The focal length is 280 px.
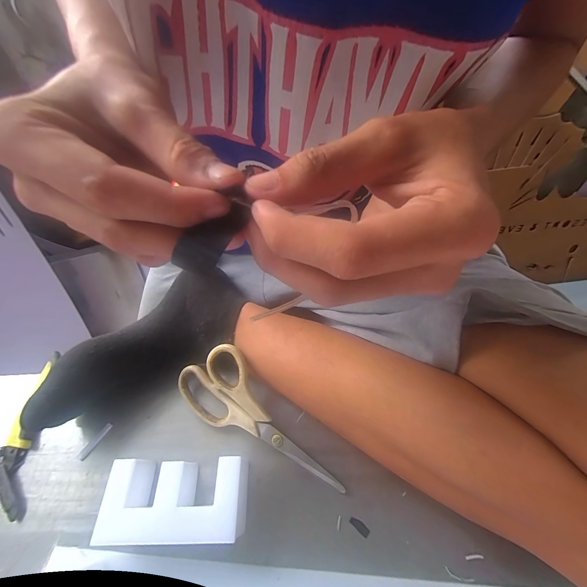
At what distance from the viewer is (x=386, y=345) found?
0.257 metres

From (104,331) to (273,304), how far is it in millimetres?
978

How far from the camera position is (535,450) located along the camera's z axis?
174 mm

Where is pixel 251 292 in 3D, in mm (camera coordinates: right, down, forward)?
(-53, -1, 359)

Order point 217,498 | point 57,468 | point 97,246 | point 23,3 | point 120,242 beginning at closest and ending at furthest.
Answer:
point 120,242, point 217,498, point 57,468, point 23,3, point 97,246

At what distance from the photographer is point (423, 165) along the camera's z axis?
105 millimetres

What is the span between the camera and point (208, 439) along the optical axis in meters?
0.285

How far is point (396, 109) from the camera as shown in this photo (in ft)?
0.593

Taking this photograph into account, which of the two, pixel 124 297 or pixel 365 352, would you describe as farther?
pixel 124 297

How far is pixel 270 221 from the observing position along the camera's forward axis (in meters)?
0.097

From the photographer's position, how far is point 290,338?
0.281 meters

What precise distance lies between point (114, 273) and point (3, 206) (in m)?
0.345

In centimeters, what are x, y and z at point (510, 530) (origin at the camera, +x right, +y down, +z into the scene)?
(14.2, 15.5, 18.6)

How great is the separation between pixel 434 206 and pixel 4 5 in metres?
0.919

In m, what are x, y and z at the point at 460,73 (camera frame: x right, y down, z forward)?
(0.098, -0.129, 0.167)

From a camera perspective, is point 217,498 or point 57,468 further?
point 57,468

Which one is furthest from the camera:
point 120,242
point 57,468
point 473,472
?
point 57,468

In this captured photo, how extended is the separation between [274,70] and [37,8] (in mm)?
747

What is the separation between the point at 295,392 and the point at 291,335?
54mm

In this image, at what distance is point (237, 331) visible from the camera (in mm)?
303

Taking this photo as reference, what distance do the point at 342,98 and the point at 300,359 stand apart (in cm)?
20.7

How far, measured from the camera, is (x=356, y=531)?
0.240 meters

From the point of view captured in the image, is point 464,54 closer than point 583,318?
Yes
